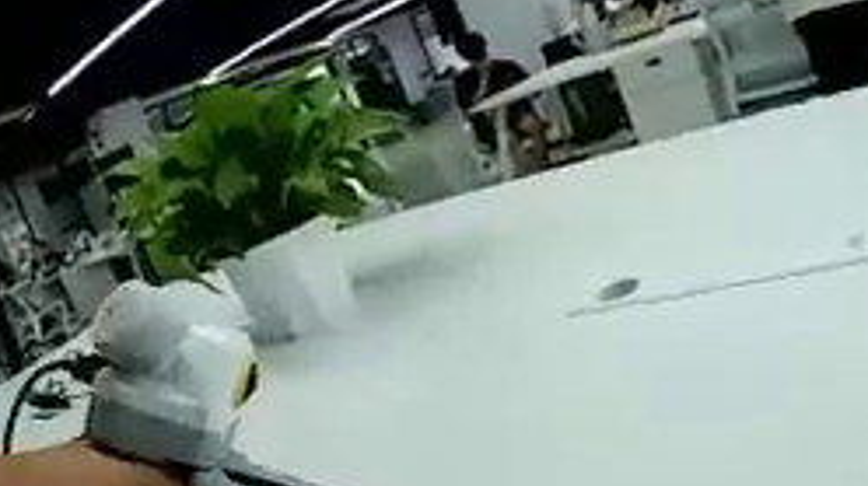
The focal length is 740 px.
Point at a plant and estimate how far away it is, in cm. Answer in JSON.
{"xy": [267, 162], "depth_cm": 84.8}
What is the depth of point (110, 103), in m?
5.339
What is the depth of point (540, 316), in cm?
66.8
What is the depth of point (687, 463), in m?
0.378
